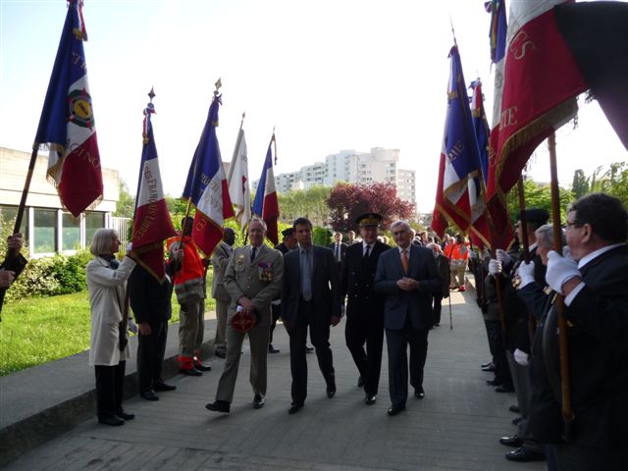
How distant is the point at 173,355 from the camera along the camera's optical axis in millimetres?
7555

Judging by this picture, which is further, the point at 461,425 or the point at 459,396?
the point at 459,396

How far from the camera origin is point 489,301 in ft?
19.9

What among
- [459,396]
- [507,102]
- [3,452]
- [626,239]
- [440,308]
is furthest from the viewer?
[440,308]

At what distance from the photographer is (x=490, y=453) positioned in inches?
180

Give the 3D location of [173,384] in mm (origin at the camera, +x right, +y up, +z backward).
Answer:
(-1902, -2008, -6957)

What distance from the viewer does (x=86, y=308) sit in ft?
42.5

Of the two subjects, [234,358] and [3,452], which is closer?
[3,452]

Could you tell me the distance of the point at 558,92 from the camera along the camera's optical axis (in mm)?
2814

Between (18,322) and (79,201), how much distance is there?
738 centimetres

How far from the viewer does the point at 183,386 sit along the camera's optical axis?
687cm

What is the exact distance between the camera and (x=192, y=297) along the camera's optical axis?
7395 mm

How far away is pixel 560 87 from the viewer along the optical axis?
281 cm

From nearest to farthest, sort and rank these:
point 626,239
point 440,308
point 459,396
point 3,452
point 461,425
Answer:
point 626,239 < point 3,452 < point 461,425 < point 459,396 < point 440,308

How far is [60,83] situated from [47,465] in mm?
3441

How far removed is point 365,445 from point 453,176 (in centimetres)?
287

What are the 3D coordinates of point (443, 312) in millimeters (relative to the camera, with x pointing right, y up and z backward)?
(3449, -2059, -13766)

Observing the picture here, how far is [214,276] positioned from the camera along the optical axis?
27.5 ft

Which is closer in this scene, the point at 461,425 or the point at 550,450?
the point at 550,450

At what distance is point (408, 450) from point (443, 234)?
2.75m

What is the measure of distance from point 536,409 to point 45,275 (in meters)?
16.3

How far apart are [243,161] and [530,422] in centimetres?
759

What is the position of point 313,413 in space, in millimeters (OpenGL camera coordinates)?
(-5, -1966, -5684)
